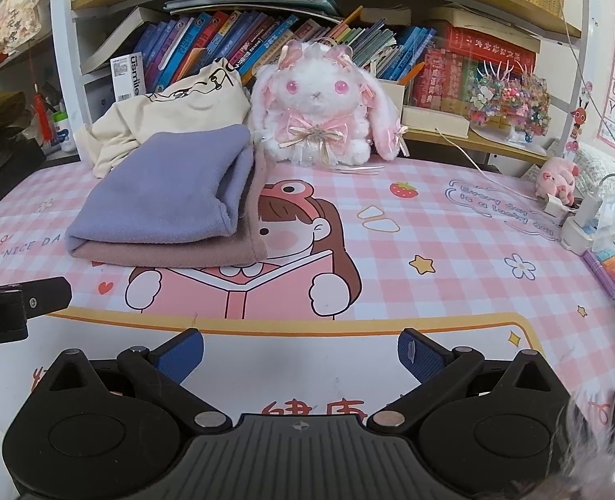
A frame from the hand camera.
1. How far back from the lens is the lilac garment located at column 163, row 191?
10.7 in
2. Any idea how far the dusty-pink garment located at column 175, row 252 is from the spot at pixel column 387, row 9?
21.6 in
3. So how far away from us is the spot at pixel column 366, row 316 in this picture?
8.9 in
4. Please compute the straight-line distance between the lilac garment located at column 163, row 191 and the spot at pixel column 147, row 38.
15.8 in
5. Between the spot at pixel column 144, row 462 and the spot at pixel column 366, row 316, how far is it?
8.0 in
